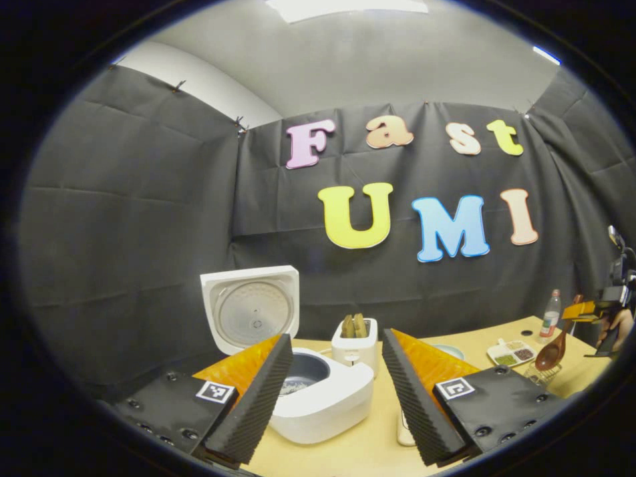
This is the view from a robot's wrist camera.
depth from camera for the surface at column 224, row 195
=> Around 114.1 cm
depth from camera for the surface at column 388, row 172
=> Around 92.2 cm
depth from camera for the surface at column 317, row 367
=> Around 48.3 cm
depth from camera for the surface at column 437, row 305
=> Around 77.7 cm
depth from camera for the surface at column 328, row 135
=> Around 106.9 cm
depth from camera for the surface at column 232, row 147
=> Around 123.0 cm
